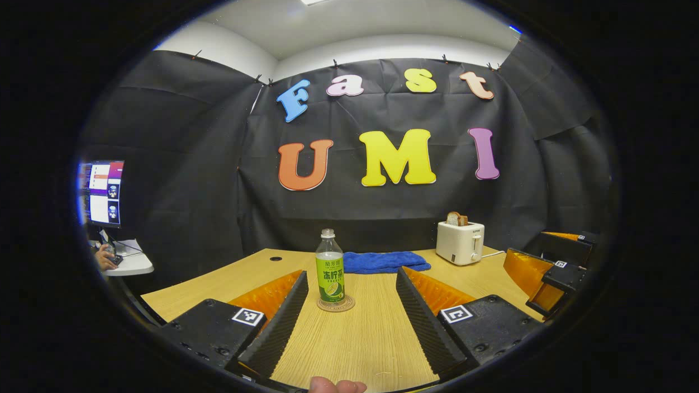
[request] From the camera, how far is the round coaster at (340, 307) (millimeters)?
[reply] 317
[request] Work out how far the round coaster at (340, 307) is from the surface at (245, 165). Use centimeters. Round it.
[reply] 93
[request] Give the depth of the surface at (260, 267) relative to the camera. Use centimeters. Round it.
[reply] 53
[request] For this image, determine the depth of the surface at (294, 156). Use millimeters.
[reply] 854
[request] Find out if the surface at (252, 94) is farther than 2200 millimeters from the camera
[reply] no
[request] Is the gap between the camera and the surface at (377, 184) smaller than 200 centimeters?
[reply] yes
